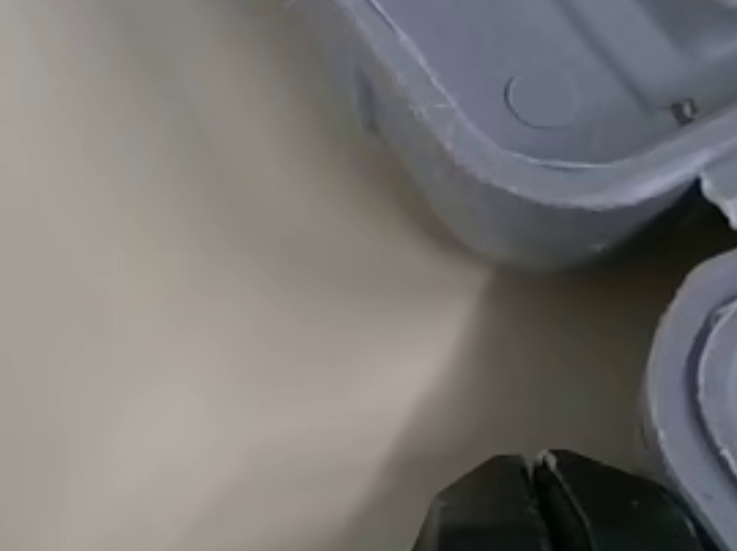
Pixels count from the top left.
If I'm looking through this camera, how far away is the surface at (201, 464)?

Roughly 0.102 m from the viewpoint.

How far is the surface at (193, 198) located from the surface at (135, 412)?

I'd say 0.024 m.

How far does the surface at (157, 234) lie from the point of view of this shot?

It's 0.114 m away.

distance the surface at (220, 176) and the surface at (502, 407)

Estimated: 0.039 m.

